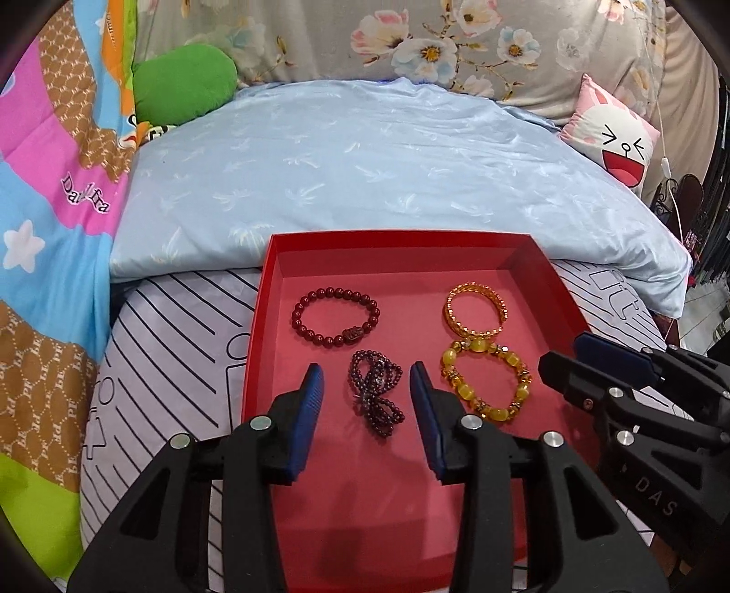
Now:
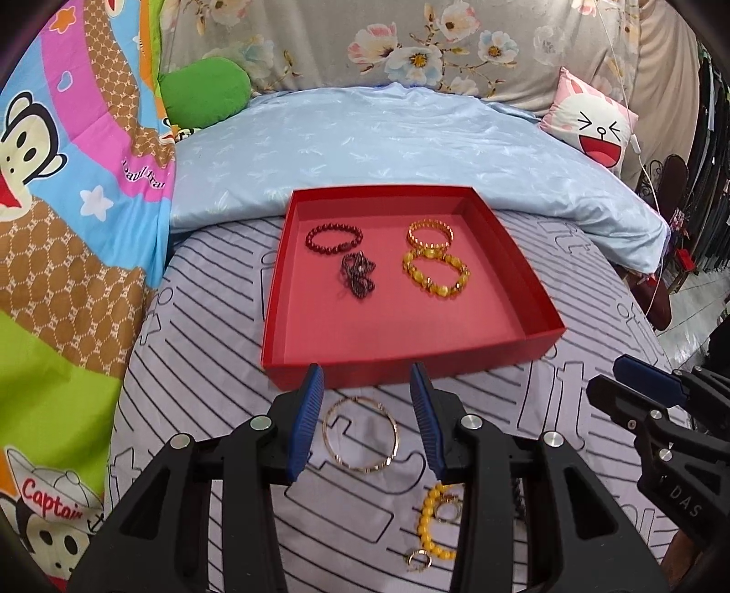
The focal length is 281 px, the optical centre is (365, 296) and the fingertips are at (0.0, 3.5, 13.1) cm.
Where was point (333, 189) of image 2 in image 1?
[334, 235]
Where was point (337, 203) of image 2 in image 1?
[340, 254]
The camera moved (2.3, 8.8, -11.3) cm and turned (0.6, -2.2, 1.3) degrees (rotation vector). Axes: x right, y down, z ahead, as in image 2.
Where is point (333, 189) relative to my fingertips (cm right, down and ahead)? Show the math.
In image 1: (334, 235)
Lens distortion: too large to triangulate
Depth ≈ 33.3 cm
Right of the camera ≈ -4.0 cm
Down from the camera ≈ -13.4 cm
From the fingertips = (right, down, depth) − fingertips = (-4.0, -13.4, 33.3) − (0.0, 3.5, 13.1) = (-4.0, -16.9, 20.2) cm
Between the fingers? no
